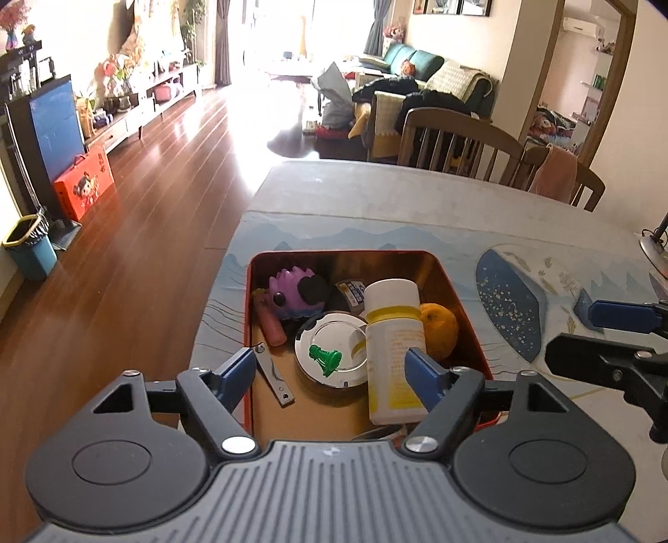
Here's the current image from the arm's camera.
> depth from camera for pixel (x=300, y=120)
Approximately 2.7 metres.
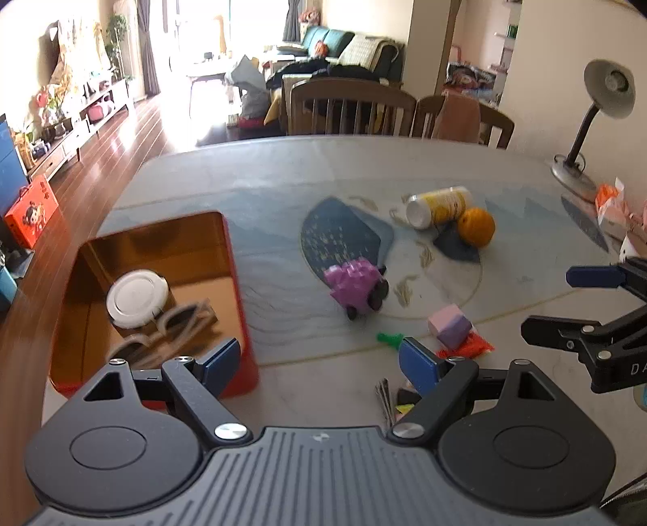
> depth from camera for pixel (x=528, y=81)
Approximately 0.8 metres.
